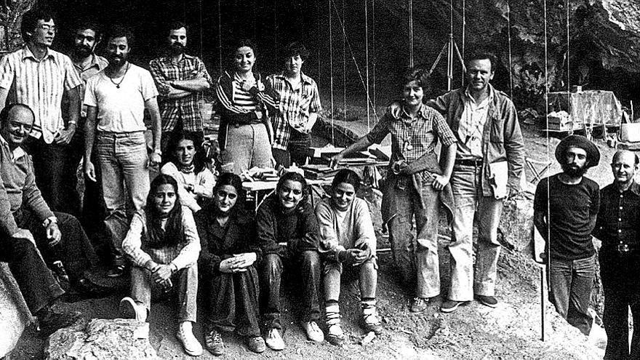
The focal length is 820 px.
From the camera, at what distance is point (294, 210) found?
21.2ft

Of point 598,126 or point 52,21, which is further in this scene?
point 598,126

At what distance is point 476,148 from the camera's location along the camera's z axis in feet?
22.7

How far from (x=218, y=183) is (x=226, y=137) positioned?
3.71 ft

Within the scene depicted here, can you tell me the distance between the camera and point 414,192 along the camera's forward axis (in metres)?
6.97

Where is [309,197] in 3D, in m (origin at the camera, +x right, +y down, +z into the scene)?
(-0.09, 0.14, 6.84)

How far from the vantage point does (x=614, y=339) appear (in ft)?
21.4

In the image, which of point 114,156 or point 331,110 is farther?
point 331,110

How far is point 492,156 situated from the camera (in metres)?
6.92

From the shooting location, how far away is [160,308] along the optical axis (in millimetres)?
6242

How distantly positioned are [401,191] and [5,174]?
3.15m

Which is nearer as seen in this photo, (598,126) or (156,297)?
(156,297)

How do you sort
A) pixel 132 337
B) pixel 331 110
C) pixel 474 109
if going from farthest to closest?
pixel 331 110 > pixel 474 109 > pixel 132 337

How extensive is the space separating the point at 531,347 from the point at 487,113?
1.97 metres

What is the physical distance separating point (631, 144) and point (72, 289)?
6015 millimetres

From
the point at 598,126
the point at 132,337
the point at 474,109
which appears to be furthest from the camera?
the point at 598,126

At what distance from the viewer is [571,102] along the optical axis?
371 inches

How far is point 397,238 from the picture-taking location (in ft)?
23.4

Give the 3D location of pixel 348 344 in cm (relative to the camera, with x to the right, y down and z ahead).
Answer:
(23, 129, 647)

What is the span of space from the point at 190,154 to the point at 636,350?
3.84m

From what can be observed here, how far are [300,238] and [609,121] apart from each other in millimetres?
4658

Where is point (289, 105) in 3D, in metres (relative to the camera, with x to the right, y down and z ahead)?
(-0.29, -0.71, 7.87)

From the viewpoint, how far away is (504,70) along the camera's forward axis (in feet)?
32.5
